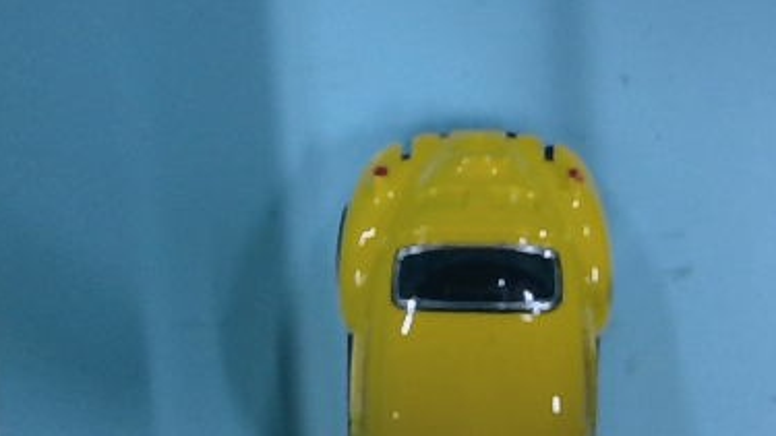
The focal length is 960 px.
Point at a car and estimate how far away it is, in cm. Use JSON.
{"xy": [474, 236], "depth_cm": 15.0}
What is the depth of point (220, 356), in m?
0.181
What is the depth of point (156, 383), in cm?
18.2
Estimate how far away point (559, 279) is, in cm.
14.9
